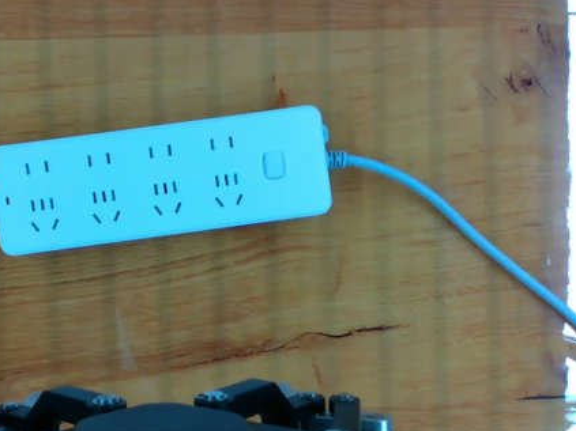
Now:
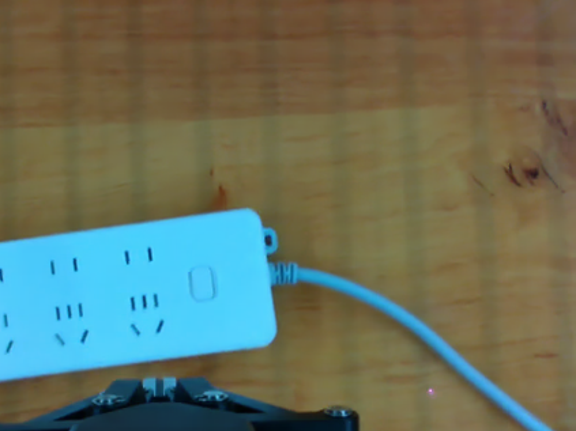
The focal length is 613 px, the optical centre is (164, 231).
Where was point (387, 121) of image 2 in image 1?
[417, 37]
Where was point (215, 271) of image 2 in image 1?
[284, 155]
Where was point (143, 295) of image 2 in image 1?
[225, 175]
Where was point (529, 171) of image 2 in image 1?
[524, 81]
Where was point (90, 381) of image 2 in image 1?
[175, 247]
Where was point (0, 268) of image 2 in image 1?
[107, 153]
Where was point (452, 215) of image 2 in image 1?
[465, 115]
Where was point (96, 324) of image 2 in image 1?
[187, 198]
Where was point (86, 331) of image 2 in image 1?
[179, 203]
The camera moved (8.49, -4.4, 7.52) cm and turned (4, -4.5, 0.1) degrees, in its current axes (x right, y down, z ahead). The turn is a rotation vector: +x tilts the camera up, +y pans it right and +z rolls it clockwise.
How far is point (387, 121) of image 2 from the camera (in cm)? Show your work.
Same point in image 1: (417, 37)
Lens distortion: small
With the camera's turn undone = (417, 37) rotated by (-4, 4.5, -0.1) degrees = (469, 77)
Shift in x = 469 − 387 = 82 px
Pixels from centre = 469 − 164 = 305 px
Depth = (focal length × move right − pixels from centre × move ahead) ÷ shift = (613 × 8.49 − 305 × 7.52) ÷ 82 = (5204.37 − 2293.6) ÷ 82 = 2910.77 ÷ 82 = 35.5 cm
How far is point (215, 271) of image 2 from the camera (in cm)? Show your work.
Same point in image 1: (284, 155)
Lens distortion: small
With the camera's turn undone = (284, 155) rotated by (-4, 4.5, -0.1) degrees = (334, 197)
Shift in x = 334 − 215 = 119 px
Pixels from centre = 334 − 164 = 170 px
Depth = (focal length × move right − pixels from centre × move ahead) ÷ shift = (613 × 8.49 − 170 × 7.52) ÷ 119 = (5204.37 − 1278.4) ÷ 119 = 3925.97 ÷ 119 = 33.0 cm
